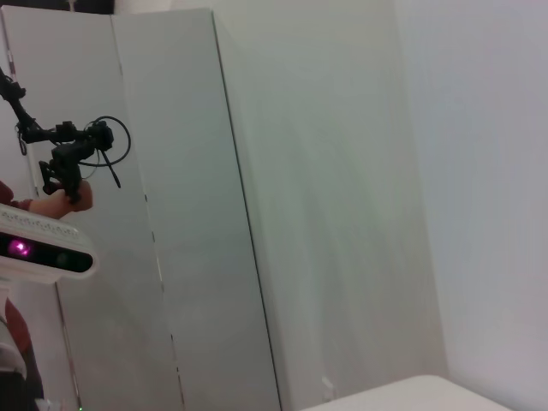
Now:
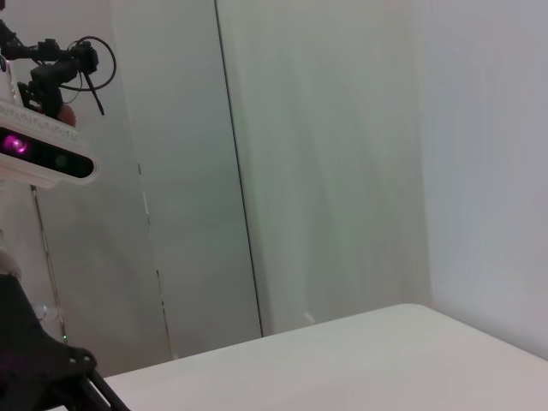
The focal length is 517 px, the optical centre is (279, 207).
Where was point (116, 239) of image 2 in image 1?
[131, 306]
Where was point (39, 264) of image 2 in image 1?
[56, 334]
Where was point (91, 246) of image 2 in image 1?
[106, 314]
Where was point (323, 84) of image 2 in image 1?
[328, 151]
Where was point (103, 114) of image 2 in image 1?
[119, 186]
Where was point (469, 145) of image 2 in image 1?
[469, 217]
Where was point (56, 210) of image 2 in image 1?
[72, 280]
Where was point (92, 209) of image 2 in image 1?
[108, 277]
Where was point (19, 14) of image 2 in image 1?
[38, 95]
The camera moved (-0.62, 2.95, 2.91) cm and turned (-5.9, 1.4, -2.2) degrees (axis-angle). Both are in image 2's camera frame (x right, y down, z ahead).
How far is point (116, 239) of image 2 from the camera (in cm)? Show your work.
In image 1: (131, 306)
Lens distortion: small
Corrected for the turn = (131, 306) rotated by (5.9, -1.4, 2.2) degrees = (117, 246)
Parallax in y = 246 - 239 = 7 px, too small to triangulate
Estimated depth ~ 192.0 cm
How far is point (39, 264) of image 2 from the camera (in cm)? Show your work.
In image 1: (56, 334)
Lens distortion: small
Corrected for the turn = (56, 334) rotated by (5.9, -1.4, 2.2) degrees = (42, 271)
Parallax in y = 271 - 264 = 7 px, too small to triangulate
Estimated depth ~ 187.6 cm
